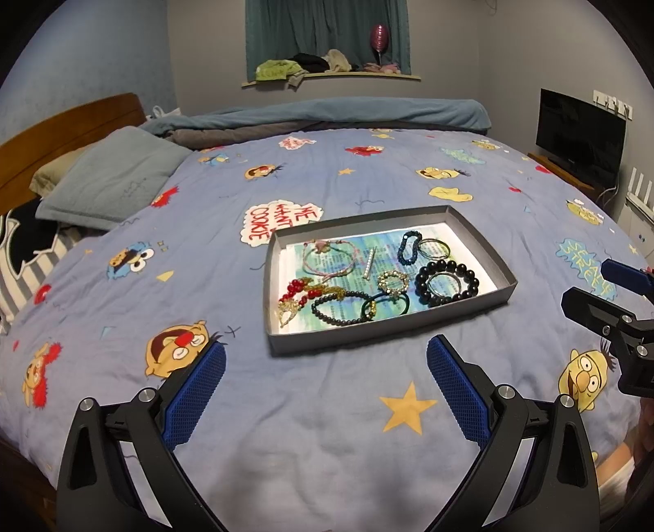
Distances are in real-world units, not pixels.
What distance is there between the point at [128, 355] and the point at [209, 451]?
17.3 cm.
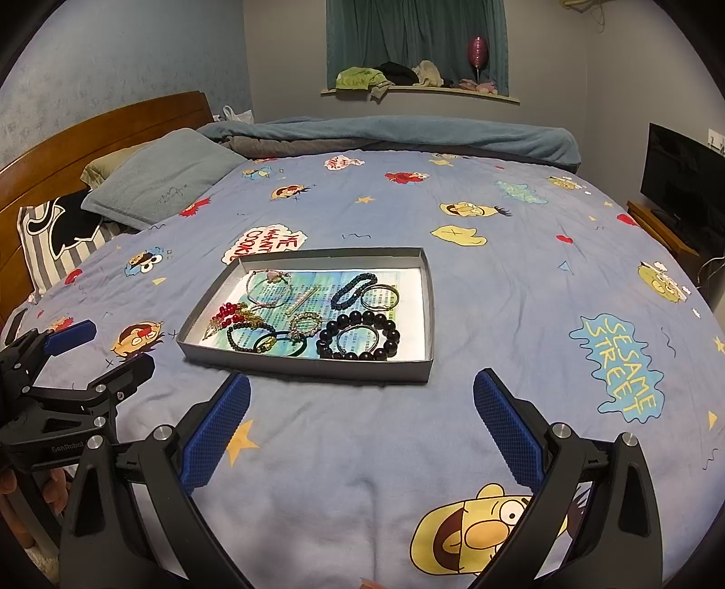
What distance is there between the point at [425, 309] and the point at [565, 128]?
252.1 cm.
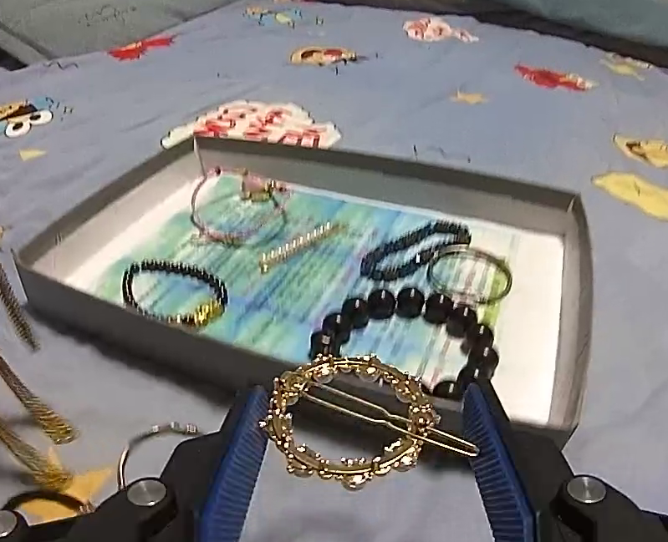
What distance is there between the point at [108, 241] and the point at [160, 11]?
76.0 cm.
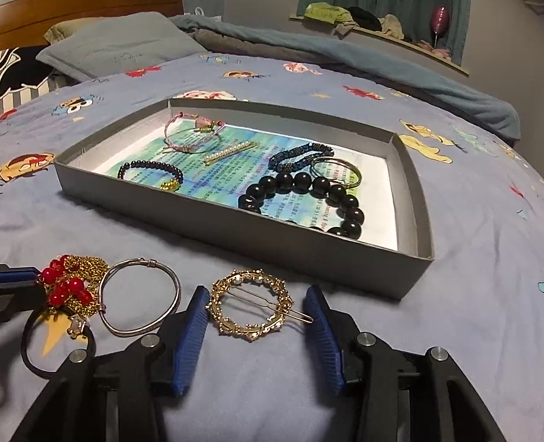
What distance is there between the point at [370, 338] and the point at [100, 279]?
13.6 cm.
